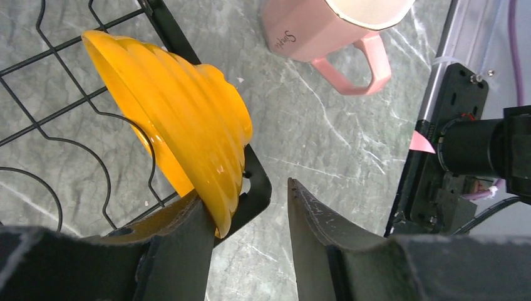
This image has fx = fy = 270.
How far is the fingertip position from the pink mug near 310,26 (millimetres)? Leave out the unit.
108
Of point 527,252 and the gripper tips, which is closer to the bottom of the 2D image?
point 527,252
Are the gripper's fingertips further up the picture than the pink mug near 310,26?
no
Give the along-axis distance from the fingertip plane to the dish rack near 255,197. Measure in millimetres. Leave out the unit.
20
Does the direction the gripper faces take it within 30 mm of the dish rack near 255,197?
no
